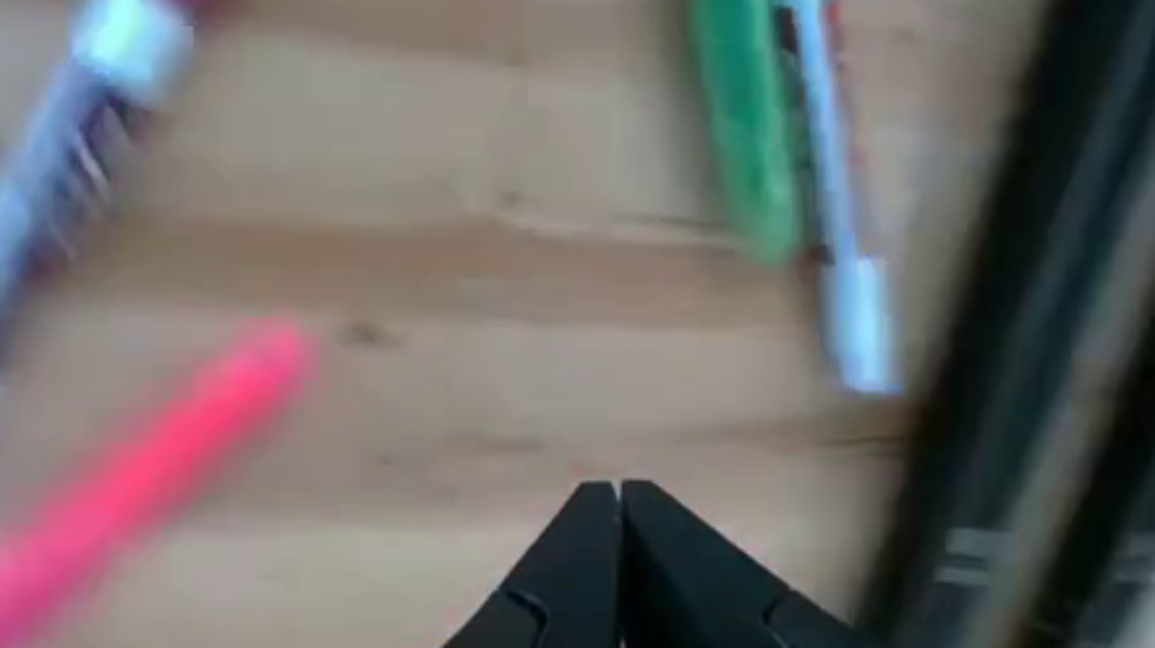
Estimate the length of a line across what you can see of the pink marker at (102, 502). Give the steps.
Physical size ≈ 1.4 cm
Opposite edges: (81, 479), (134, 537)
Apparent size = √((134 − 81)² + (537 − 479)²) = 79 px
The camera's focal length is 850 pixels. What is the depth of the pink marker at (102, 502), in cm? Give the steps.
Distance from the camera = focal length × physical size ÷ apparent size = 850 × 1.4 ÷ 79 = 15.1 cm
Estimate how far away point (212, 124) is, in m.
0.132
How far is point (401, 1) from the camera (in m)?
0.132
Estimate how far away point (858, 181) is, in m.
0.160
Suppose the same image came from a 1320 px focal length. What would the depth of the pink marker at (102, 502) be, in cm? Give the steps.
Distance from the camera = focal length × physical size ÷ apparent size = 1320 × 1.4 ÷ 79 = 23.4 cm
